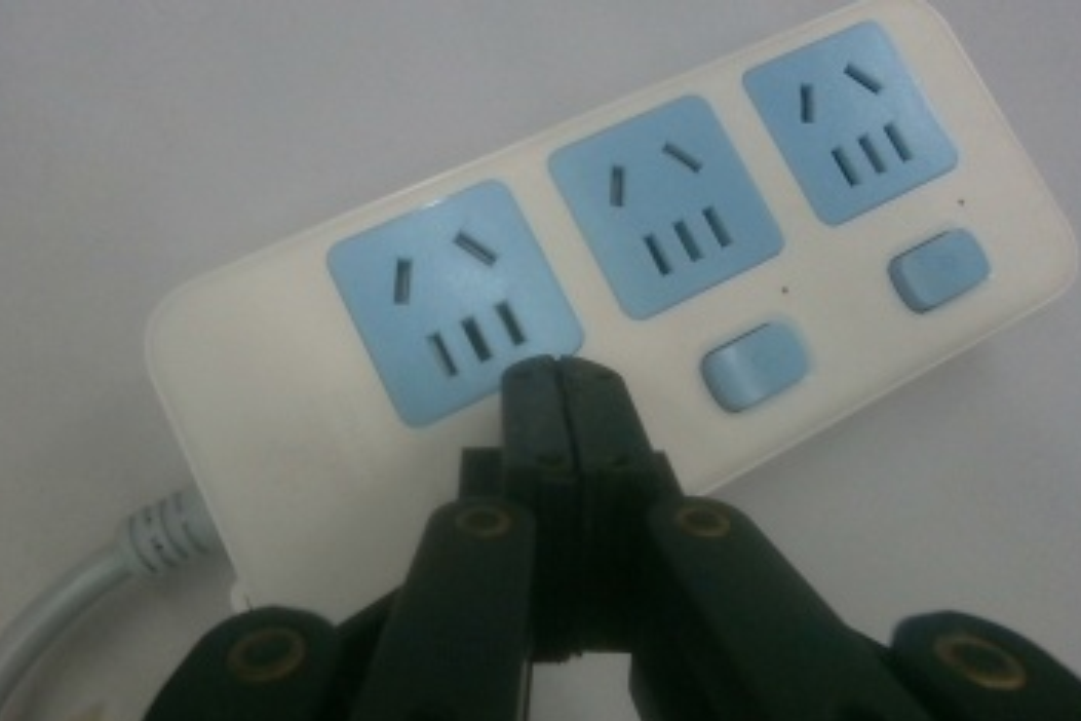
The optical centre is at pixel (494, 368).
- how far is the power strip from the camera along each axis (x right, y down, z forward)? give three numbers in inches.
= (2.1, -1.0, 4.8)
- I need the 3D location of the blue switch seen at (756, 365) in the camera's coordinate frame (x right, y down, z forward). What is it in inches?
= (1.8, 0.0, 4.6)
